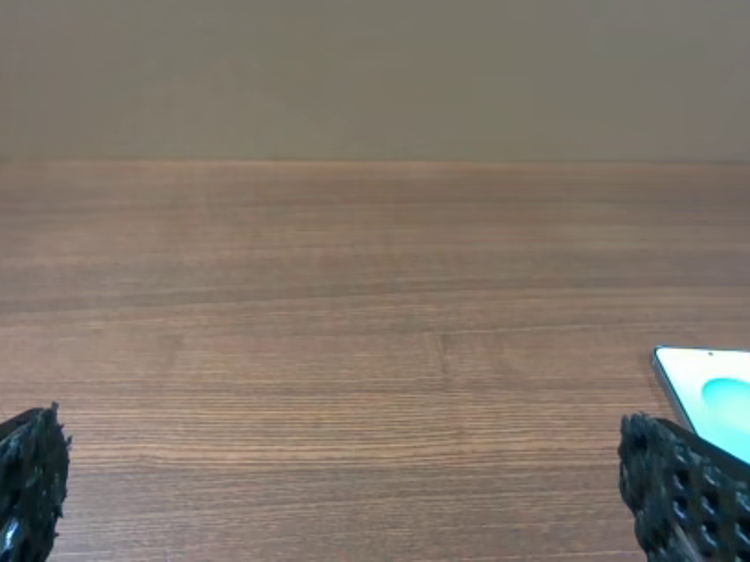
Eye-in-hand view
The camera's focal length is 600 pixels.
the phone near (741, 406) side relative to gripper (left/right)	right
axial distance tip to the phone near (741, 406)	180 millimetres
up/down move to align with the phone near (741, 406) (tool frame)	157 millimetres down
